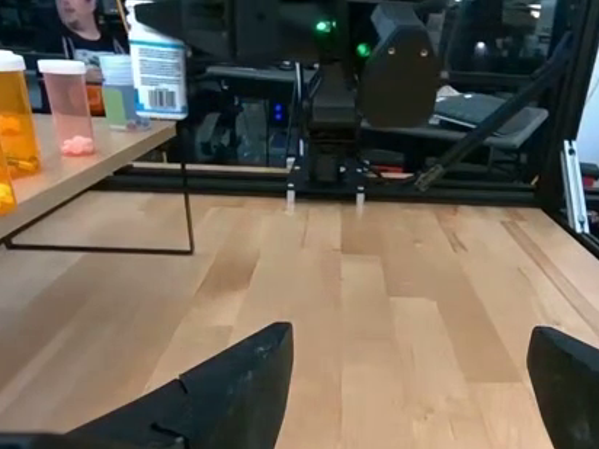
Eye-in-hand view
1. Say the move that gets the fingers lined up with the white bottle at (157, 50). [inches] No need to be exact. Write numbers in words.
left by seven inches and up by three inches
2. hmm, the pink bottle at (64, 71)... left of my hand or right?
left
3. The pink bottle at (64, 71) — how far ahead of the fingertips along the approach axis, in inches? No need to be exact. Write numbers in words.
ten inches
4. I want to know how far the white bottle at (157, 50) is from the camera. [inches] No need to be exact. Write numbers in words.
fourteen inches
